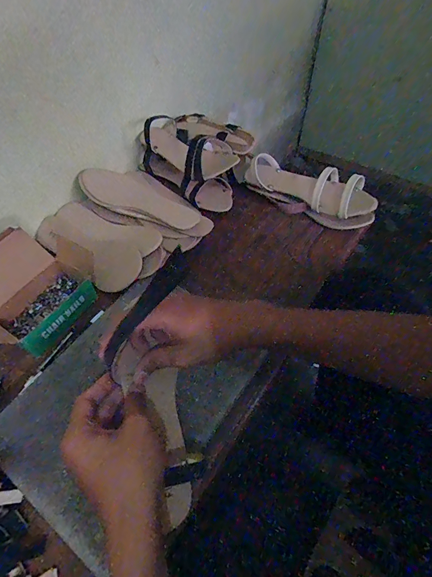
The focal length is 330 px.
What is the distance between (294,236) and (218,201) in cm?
15.3

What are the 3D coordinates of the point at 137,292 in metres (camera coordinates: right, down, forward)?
(-0.112, 0.006, 0.464)

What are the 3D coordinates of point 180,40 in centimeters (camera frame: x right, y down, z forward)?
(-8.9, -62.9, 83.2)

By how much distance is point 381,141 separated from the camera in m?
0.796

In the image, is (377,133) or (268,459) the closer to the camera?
(268,459)

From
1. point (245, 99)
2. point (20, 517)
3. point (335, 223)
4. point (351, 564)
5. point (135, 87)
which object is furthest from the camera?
point (245, 99)

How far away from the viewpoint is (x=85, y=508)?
0.325 m

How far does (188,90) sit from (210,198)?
0.532 m

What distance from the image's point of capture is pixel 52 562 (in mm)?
310

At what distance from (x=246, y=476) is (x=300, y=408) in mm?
93

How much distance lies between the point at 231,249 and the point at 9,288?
329mm

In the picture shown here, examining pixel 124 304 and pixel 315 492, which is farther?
pixel 124 304

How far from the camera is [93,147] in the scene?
579mm

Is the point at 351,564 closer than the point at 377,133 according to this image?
Yes

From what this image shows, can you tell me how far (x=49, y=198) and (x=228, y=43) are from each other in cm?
55.4

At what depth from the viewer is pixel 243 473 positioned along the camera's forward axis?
1.145ft

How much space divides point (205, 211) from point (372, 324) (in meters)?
0.347

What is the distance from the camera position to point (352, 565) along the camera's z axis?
11.64 inches

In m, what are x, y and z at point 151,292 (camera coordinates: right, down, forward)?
(-0.090, 0.005, 0.459)

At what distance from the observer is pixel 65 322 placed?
0.452 metres

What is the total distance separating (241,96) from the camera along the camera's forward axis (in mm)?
880

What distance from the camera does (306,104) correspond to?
0.824 m

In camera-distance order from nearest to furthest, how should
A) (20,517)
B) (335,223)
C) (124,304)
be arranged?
(20,517) < (124,304) < (335,223)
